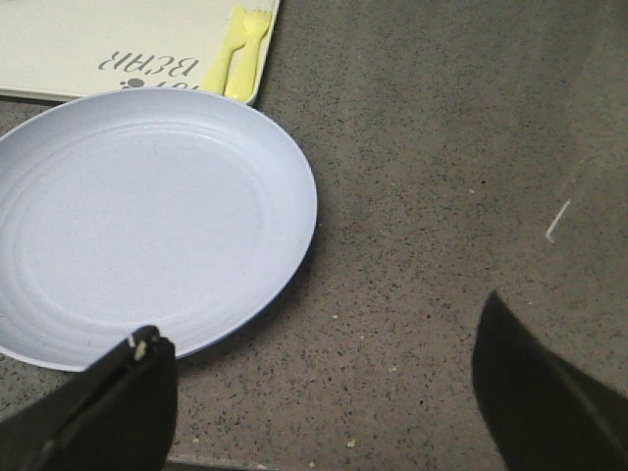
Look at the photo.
quick q: the spot at x=355, y=399 farther from cam than the spot at x=392, y=37? Return a boolean.
False
What's the distance from my viewpoint to the spot at x=434, y=138? Answer in cm. Reply in plain English.
Estimated at 40.0cm.
I want to know how far the spot at x=509, y=278 is from the camera. Answer in cm. Reply in plain English.
Around 32.0cm.
How far away from the viewer does the spot at x=184, y=190 sit? Answer in cm. Reply in plain English.
The spot at x=184, y=190 sits about 34.7cm away.
Calculate the distance from the spot at x=509, y=278 to the spot at x=392, y=37. Answer in cm. Reply in plain English.
Estimated: 28.7cm.
